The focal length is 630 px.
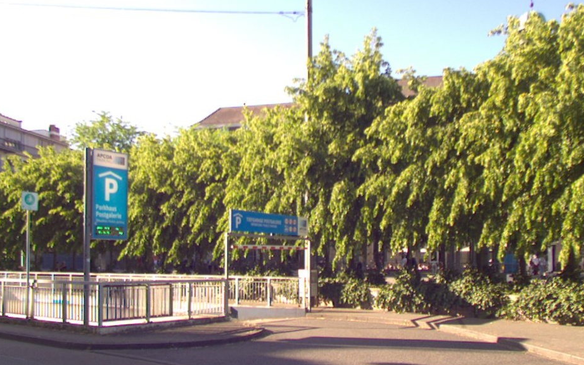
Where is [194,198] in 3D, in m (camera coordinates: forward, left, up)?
(26.79, 4.15, -0.64)

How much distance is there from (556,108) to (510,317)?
198 inches

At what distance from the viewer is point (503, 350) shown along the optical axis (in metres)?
11.5

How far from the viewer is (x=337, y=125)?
20199 mm

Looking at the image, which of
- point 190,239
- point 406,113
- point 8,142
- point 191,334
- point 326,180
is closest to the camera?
point 191,334

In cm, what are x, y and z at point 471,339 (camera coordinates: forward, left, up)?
(1302, -369, -314)

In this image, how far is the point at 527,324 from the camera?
14868 mm

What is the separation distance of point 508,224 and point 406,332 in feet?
12.8

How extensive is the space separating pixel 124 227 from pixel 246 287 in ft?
34.2

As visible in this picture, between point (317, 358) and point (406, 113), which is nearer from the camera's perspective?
point (317, 358)

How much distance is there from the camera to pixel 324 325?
16.9 m

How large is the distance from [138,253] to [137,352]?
18.3 metres

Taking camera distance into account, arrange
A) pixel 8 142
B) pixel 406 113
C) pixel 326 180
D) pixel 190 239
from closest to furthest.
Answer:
pixel 406 113 < pixel 326 180 < pixel 190 239 < pixel 8 142

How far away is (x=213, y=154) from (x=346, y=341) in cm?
1556

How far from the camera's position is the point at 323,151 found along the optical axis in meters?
20.4

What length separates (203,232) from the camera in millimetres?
27253

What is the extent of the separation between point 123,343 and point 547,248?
12.3 metres

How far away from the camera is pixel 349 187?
19.3 metres

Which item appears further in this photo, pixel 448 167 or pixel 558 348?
pixel 448 167

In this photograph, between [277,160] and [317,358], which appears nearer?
[317,358]

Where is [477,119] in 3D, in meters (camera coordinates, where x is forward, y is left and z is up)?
(16.30, -4.59, 1.48)

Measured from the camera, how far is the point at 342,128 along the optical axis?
2045cm

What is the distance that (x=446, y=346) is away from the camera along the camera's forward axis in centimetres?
1191
